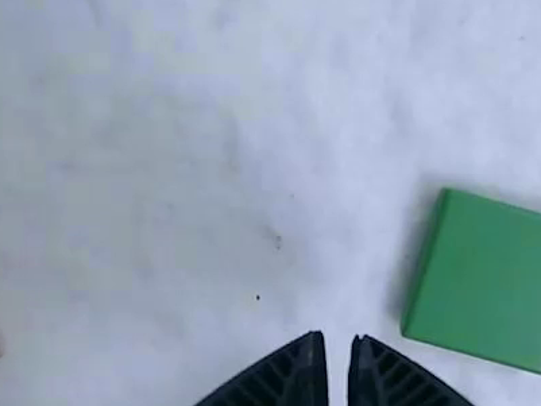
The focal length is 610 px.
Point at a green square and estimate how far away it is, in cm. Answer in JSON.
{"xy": [499, 281], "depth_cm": 13.8}
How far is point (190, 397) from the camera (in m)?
0.153
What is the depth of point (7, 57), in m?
0.137
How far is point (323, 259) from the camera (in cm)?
14.5
